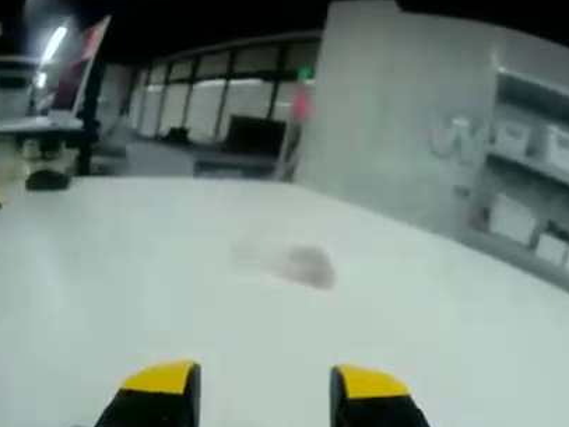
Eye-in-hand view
<question>Check whether the distance from the camera to the spot at pixel (x=158, y=170) exceeds 1.2 metres. Answer in JSON.</question>
<answer>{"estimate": true}</answer>
<question>Check whether the distance from the camera to the spot at pixel (x=267, y=101) exceeds 2 metres. Answer in JSON.</question>
<answer>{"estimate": true}</answer>
<question>Check whether the distance from the camera to the spot at pixel (x=246, y=45) exceeds 8 metres. Answer in JSON.</question>
<answer>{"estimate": false}</answer>
<question>Check whether the distance from the camera to the spot at pixel (x=297, y=35) exceeds 2 metres. Answer in JSON.</question>
<answer>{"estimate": true}</answer>
